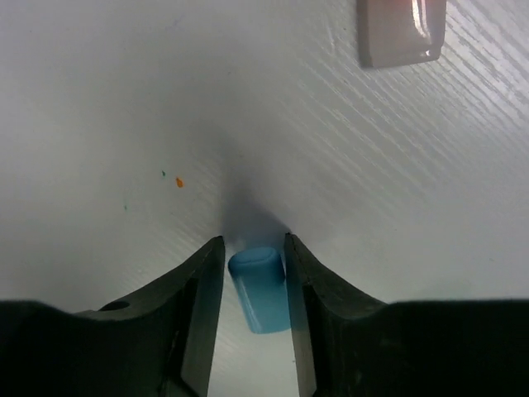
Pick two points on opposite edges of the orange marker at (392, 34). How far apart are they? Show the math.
True size ≈ 2.9 cm
Opposite edges: (357, 34), (444, 34)
Size in pixels = 444 - 357 = 87 px
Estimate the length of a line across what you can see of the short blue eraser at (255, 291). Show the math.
True size ≈ 2.1 cm
Opposite edges: (239, 296), (285, 284)
Size in pixels = √((285 - 239)² + (296 - 284)²) = 48 px
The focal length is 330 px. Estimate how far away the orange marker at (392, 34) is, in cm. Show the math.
Depth = focal length · true size / size in pixels = 330 · 2.9 / 87 = 11.0 cm
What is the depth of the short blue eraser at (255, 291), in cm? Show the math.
Depth = focal length · true size / size in pixels = 330 · 2.1 / 48 = 14.4 cm
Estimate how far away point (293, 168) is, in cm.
13.6
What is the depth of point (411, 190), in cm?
13.6
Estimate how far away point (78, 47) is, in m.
0.123
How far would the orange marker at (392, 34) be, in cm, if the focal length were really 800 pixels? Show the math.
Depth = focal length · true size / size in pixels = 800 · 2.9 / 87 = 26.7 cm
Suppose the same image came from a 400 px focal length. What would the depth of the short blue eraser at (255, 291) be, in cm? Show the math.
Depth = focal length · true size / size in pixels = 400 · 2.1 / 48 = 17.5 cm
